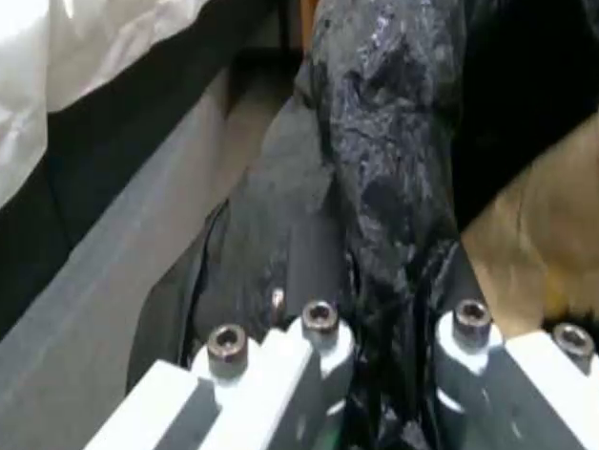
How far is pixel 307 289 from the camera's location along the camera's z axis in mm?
99

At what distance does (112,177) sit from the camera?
1.776ft

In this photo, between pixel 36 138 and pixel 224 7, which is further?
pixel 224 7

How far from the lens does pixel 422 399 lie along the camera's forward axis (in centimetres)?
9.8

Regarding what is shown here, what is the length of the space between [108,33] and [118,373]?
0.269m

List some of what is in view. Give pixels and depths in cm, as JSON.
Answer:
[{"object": "liner", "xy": [400, 105], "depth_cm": 12.0}]

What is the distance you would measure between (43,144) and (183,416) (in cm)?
35.6

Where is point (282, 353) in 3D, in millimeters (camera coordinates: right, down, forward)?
(-3, 17, 85)

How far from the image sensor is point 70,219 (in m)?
0.478

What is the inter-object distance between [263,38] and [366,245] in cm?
133.3

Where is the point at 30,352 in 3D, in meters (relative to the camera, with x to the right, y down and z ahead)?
(-0.230, 0.081, 0.410)

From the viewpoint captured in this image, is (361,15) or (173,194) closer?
(361,15)

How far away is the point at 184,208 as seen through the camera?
701 millimetres

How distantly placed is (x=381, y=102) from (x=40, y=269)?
0.421 meters

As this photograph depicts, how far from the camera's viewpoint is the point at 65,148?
1.507ft

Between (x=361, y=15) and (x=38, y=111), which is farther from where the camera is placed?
(x=38, y=111)

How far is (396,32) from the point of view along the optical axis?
12.5 centimetres

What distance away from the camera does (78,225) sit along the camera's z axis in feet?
1.622
